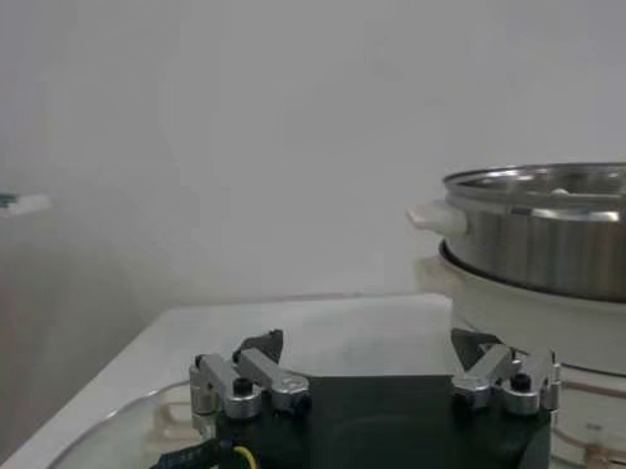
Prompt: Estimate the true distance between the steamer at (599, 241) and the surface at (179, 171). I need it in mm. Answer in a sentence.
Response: The distance separating the steamer at (599, 241) and the surface at (179, 171) is roughly 584 millimetres.

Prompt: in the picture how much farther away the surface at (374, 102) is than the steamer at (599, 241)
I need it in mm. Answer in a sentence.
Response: With the steamer at (599, 241) set to zero depth, the surface at (374, 102) sits at 375 millimetres.

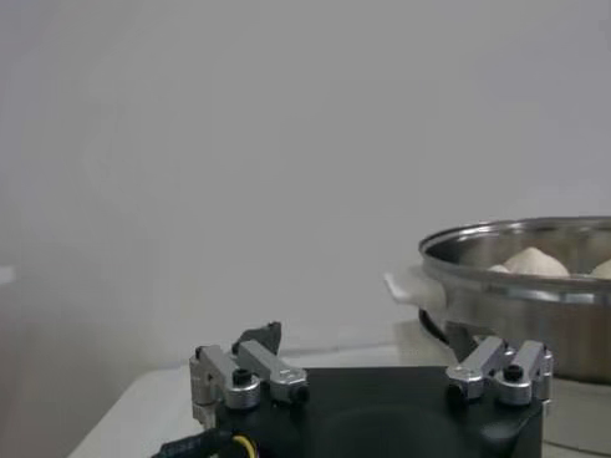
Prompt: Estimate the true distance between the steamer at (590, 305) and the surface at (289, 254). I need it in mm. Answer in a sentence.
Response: The distance separating the steamer at (590, 305) and the surface at (289, 254) is roughly 464 millimetres.

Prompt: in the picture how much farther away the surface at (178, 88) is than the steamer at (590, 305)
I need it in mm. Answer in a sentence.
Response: With the steamer at (590, 305) set to zero depth, the surface at (178, 88) sits at 378 millimetres.

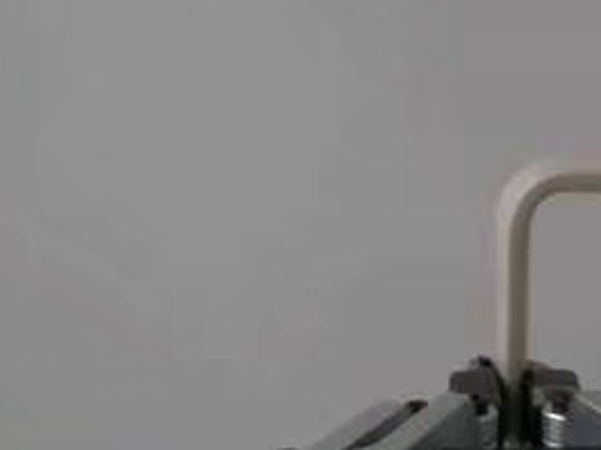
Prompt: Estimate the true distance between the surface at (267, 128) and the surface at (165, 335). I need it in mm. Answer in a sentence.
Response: The distance separating the surface at (267, 128) and the surface at (165, 335) is roughly 180 millimetres.

